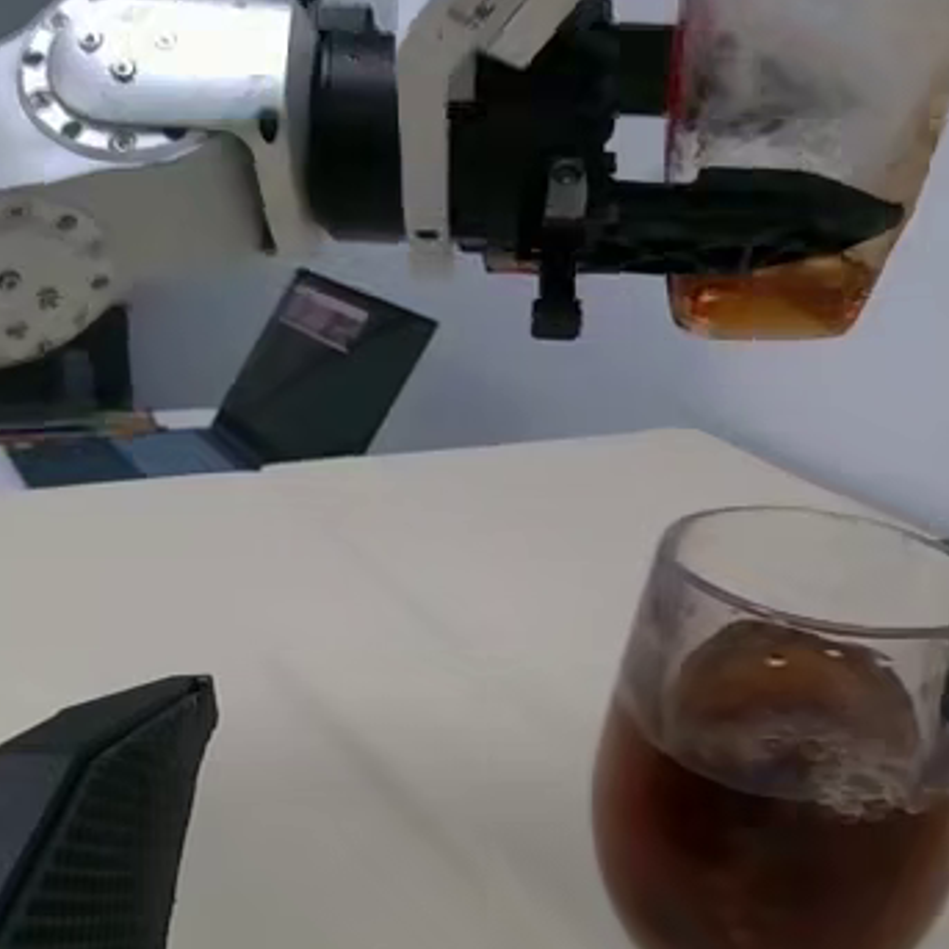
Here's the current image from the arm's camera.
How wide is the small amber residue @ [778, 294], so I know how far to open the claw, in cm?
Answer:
1.8 centimeters
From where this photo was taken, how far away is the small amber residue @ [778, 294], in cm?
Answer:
27.5 centimeters
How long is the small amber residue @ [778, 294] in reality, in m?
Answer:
0.048 meters
